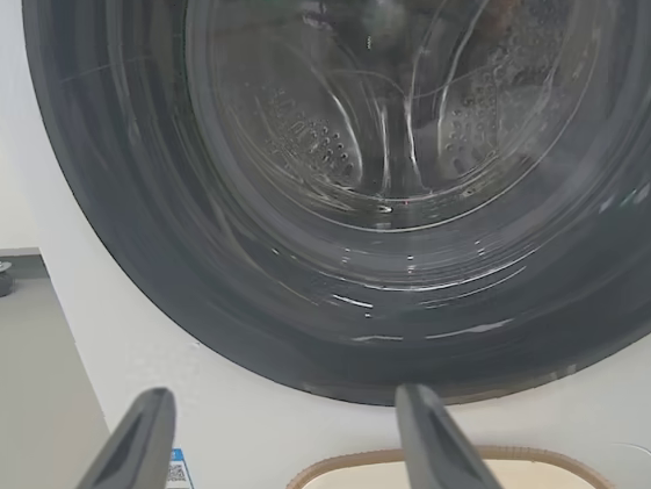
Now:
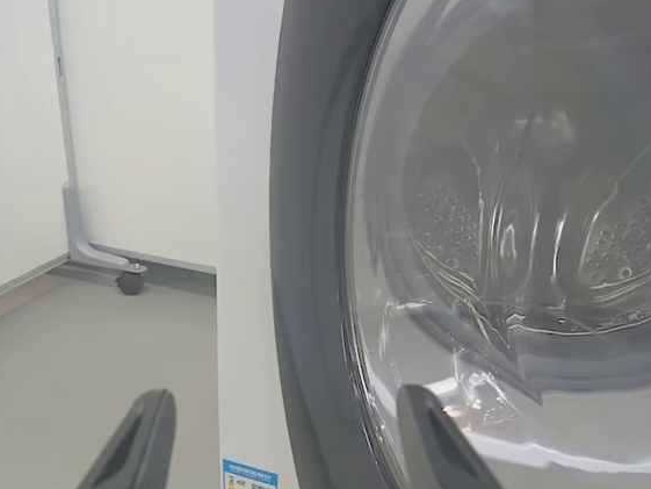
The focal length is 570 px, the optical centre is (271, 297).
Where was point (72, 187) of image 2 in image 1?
out of view
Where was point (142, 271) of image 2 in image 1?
[6, 268]
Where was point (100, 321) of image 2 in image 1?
out of view
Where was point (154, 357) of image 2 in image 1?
[42, 354]
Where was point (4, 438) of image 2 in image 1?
out of view
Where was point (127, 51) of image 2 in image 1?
out of view
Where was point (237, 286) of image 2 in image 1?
[67, 266]
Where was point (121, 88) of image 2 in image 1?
out of view
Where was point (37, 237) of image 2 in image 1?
out of view
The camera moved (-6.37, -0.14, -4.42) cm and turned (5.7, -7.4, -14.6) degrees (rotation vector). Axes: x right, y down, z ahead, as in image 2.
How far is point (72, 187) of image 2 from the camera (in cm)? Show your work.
In image 1: out of view, so can't triangulate
Depth by eye ≈ 109.1 cm
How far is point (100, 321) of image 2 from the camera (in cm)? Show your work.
In image 1: out of view, so can't triangulate
Depth by eye ≈ 101.3 cm
